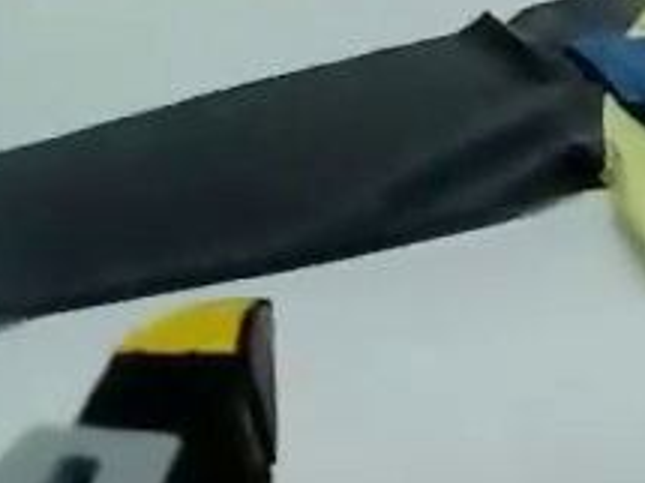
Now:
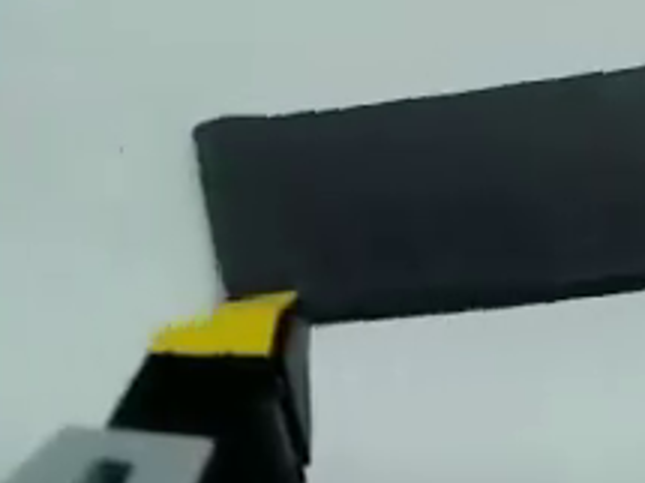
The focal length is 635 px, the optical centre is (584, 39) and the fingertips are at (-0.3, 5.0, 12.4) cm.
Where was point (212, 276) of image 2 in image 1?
out of view
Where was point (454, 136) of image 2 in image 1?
[172, 142]
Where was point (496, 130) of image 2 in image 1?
[208, 132]
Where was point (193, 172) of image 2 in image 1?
out of view
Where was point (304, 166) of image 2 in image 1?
[39, 188]
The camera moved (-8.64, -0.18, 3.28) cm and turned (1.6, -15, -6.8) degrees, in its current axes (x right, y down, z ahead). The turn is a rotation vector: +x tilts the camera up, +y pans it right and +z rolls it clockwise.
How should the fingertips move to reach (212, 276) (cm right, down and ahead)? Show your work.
Match in image 1: out of view, so can't triangulate
Estimated depth ≈ 16.1 cm
Right of the camera ≈ -11.5 cm
Down from the camera ≈ 7.3 cm
From the fingertips = (right, down, depth) - fingertips = (-11.5, 7.3, 16.1) - (-0.3, 5.0, 12.4) = (-11.2, 2.3, 3.7) cm
Between the fingers? no
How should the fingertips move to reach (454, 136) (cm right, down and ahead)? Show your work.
Match in image 1: (172, 142)
Lens distortion: too large to triangulate
Estimated depth ≈ 24.0 cm
Right of the camera = (x - centre x) * depth / focal length = (454 - 584) * 24.0 / 635 = -4.9 cm
Down from the camera = (y - centre y) * depth / focal length = (136 - 39) * 24.0 / 635 = 3.7 cm
From the fingertips = (right, down, depth) - fingertips = (-4.9, 3.7, 24.0) - (-0.3, 5.0, 12.4) = (-4.6, -1.3, 11.6) cm
Between the fingers? no
